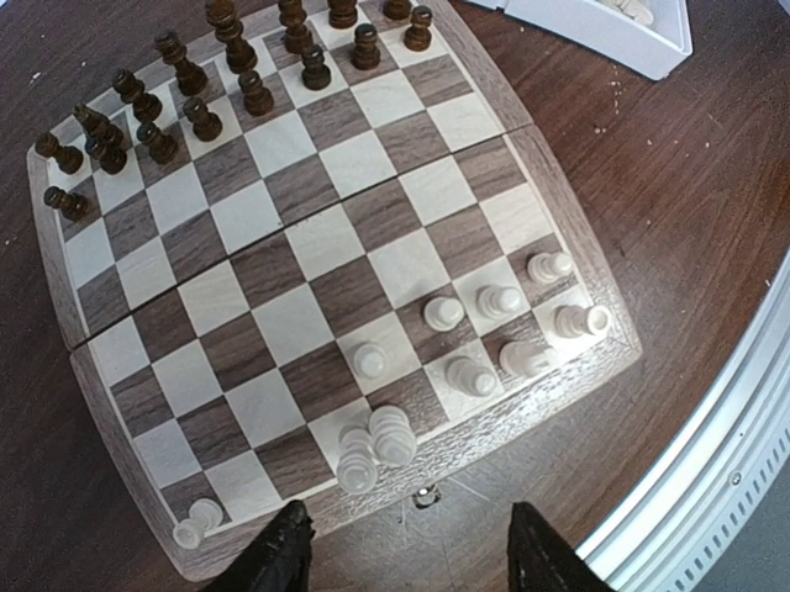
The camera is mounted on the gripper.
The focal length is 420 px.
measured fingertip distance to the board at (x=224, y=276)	0.147 m.
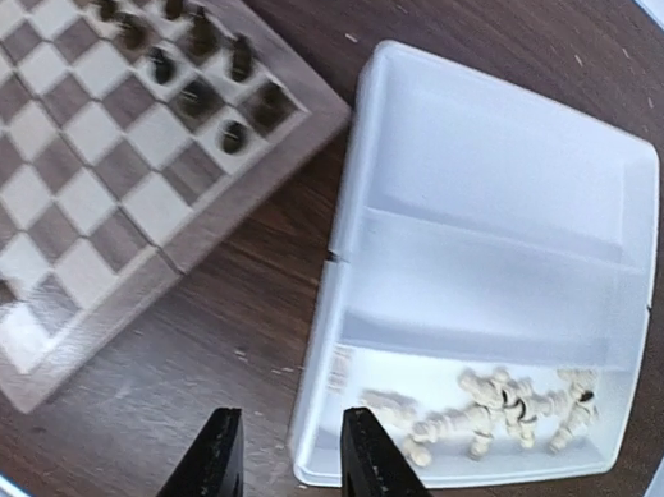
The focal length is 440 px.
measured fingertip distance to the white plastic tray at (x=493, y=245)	0.244 m.
